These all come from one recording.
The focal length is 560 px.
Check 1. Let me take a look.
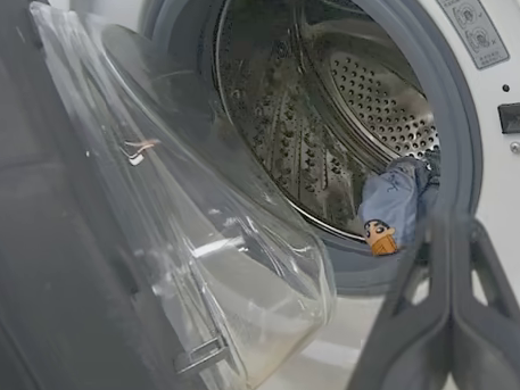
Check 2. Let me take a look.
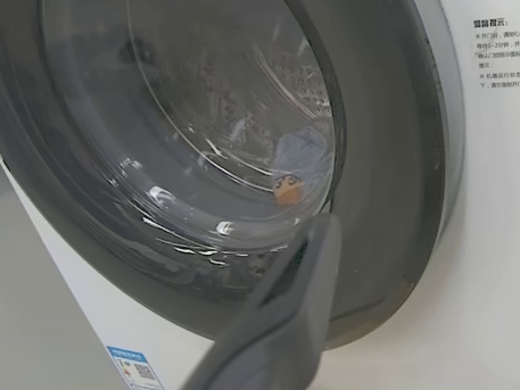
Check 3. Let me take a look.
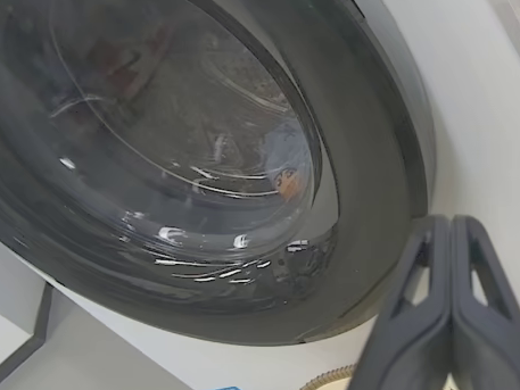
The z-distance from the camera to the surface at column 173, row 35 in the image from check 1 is 51cm.
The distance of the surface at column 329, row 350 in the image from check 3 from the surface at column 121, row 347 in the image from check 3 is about 84cm.
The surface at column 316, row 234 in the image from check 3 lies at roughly 46cm from the camera.
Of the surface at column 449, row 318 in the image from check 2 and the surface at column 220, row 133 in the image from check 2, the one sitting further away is the surface at column 220, row 133 in the image from check 2.
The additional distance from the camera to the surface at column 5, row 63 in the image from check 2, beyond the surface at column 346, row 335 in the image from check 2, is 11cm.
